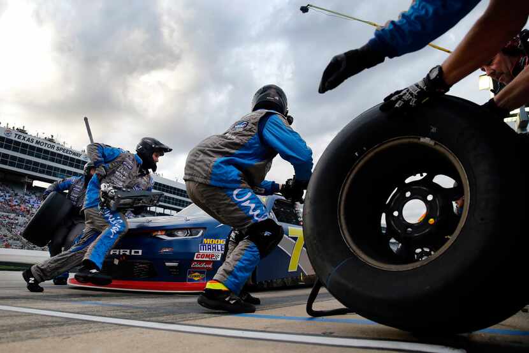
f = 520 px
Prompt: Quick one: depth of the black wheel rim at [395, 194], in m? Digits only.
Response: 1.84

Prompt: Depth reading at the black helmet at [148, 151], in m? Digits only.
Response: 4.36

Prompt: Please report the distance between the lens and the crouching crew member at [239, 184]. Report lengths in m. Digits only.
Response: 2.55

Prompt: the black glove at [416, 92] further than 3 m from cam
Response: No

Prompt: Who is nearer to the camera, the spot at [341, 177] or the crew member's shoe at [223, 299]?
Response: spot at [341, 177]

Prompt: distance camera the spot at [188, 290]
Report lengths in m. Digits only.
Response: 3.39

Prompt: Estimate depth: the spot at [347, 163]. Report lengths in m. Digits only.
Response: 1.77

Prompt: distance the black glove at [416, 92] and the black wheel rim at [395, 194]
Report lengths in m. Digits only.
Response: 0.38

